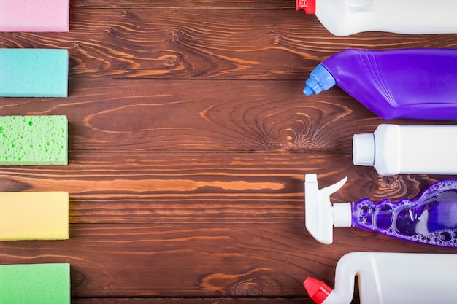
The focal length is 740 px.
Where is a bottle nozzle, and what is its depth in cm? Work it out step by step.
Pixel: (324, 210)
Edge pixels: (315, 174), (331, 242)
Span in the image = sqrt((331 - 315)^2 + (242 - 174)^2) = 70 px
Real span: about 9.8 cm
Distance from the camera = focal length * real span / span in the image = 740 * 9.8 / 70 = 103.6 cm
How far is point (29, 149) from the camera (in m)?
1.052
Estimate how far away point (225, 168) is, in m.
1.074
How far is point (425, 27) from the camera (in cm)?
106.9
